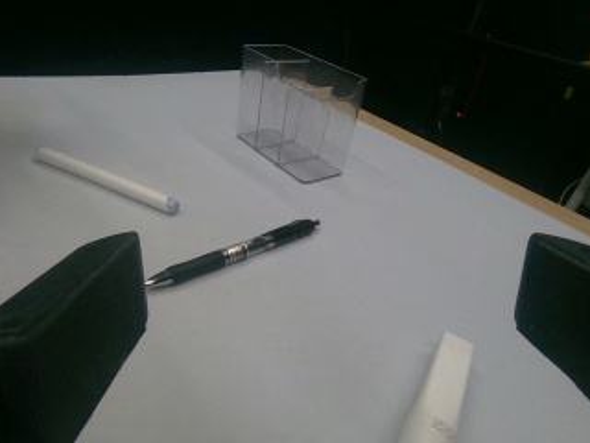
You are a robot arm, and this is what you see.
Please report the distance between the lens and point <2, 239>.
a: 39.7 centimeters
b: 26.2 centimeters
b: 26.2 centimeters
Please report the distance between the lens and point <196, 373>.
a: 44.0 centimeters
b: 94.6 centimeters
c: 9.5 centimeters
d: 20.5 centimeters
d: 20.5 centimeters
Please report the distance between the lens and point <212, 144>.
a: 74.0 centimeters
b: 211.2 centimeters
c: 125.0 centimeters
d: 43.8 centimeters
d: 43.8 centimeters
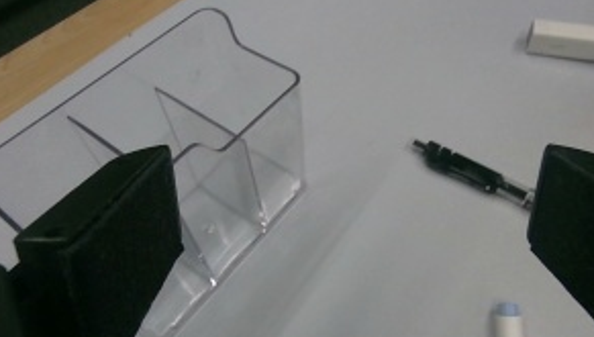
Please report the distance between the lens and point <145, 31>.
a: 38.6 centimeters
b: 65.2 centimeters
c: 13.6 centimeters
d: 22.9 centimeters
a: 38.6 centimeters
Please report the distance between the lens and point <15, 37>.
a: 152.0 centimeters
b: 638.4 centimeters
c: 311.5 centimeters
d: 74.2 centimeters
a: 152.0 centimeters
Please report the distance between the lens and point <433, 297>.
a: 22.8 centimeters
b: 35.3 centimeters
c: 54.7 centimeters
a: 22.8 centimeters
